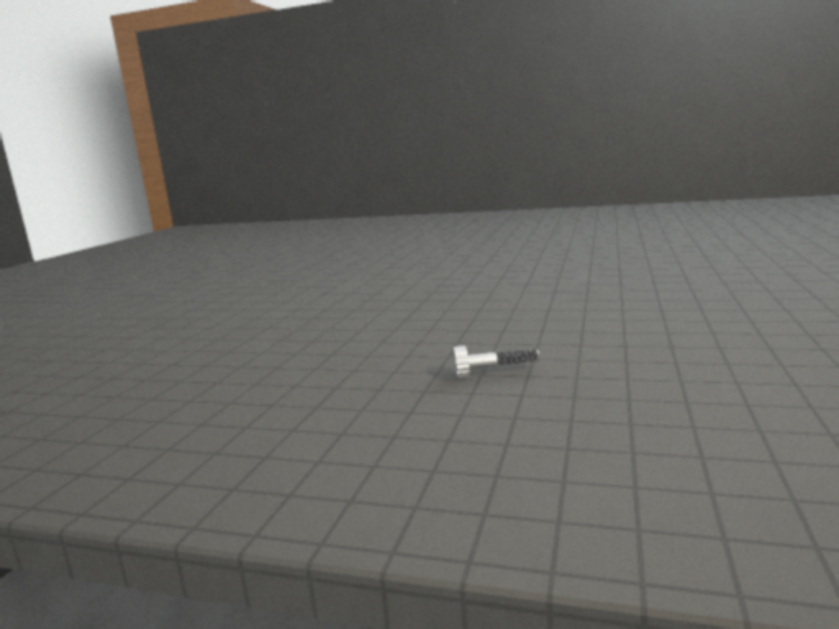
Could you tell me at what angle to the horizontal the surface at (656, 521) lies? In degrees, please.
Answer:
0°.
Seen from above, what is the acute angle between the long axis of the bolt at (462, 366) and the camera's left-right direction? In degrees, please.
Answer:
5°.
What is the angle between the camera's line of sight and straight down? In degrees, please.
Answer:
74°.
